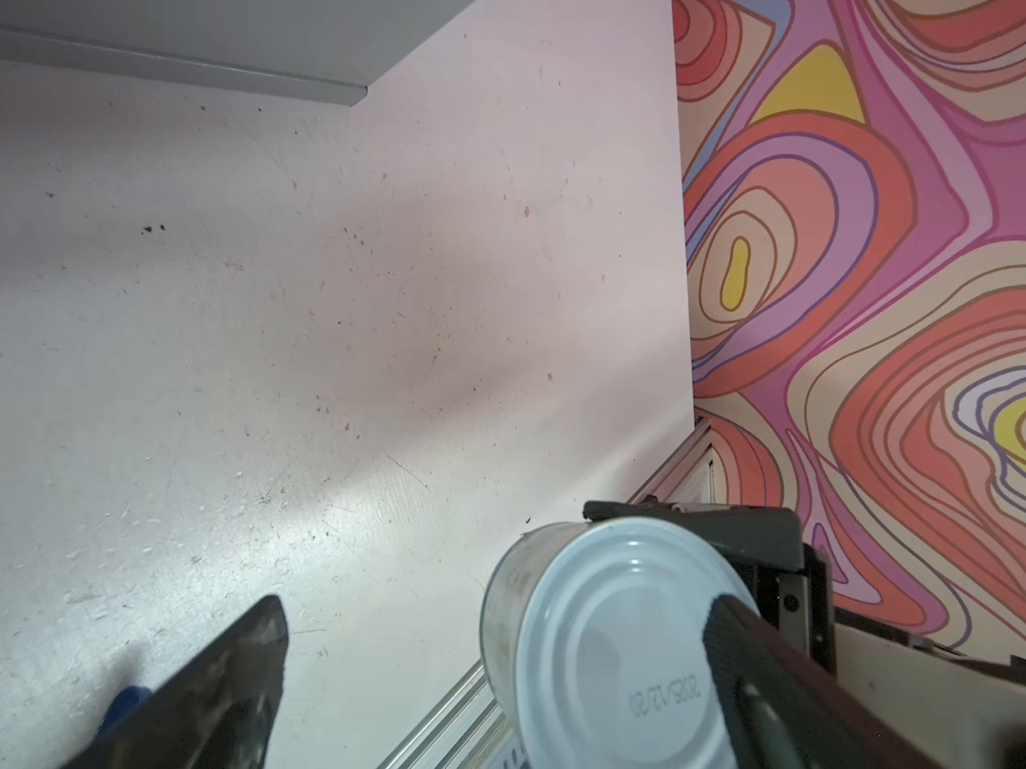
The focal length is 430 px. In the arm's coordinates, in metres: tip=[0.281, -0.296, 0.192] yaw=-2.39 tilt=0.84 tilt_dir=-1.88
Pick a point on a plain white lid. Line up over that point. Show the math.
Plain white lid: pixel (615, 695)
Where the gripper would land: (244, 457)
Error right in the image ≈ 0.035 m
Error up in the image ≈ -0.030 m
Image right, in the arm's axes = (cos(yaw), sin(yaw)) = (cos(-2.39), sin(-2.39)) = (-0.731, -0.683)
Image up, in the arm's axes = (-sin(yaw), cos(yaw)) = (0.683, -0.731)
Move = error right · image right + error up · image up = 0.035 · (-0.731, -0.683) + (-0.030) · (0.683, -0.731) = (-0.046, -0.002) m
Target = tip + move = (0.281, -0.296) + (-0.046, -0.002) = (0.235, -0.298) m
Length of the move = √((-0.046)² + (-0.002)²) = 0.046 m
Already lined up (within 0.02 m)? 0.046 ≥ 0.02, so no
